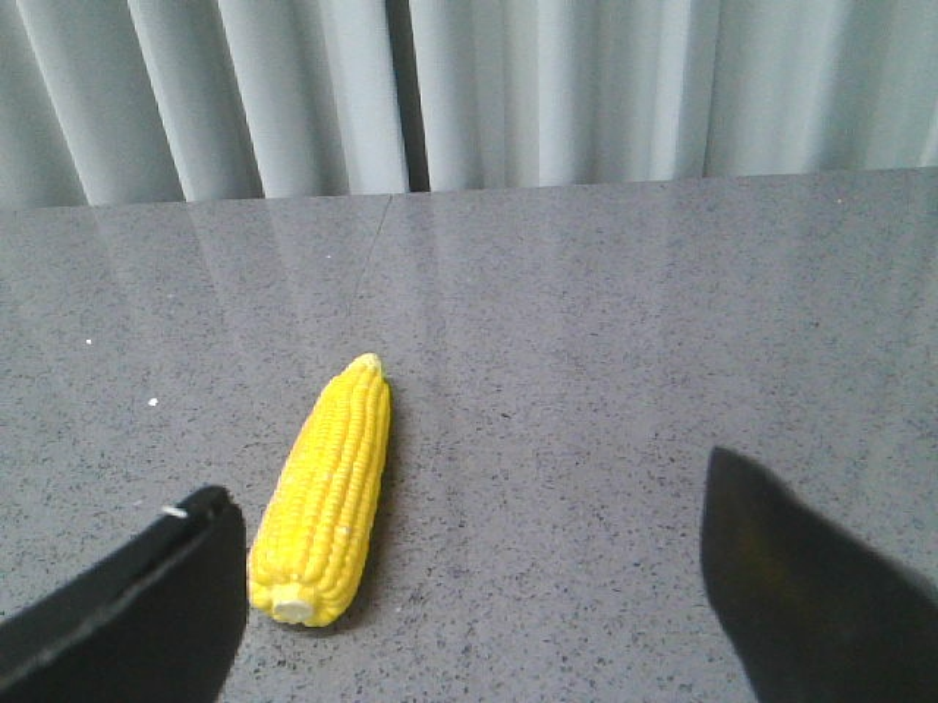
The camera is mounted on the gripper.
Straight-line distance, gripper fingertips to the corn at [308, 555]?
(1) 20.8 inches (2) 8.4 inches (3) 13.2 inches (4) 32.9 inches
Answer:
(2) 8.4 inches
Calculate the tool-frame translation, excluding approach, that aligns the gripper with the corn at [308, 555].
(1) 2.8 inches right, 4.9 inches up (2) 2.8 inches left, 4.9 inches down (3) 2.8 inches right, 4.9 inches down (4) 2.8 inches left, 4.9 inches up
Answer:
(2) 2.8 inches left, 4.9 inches down
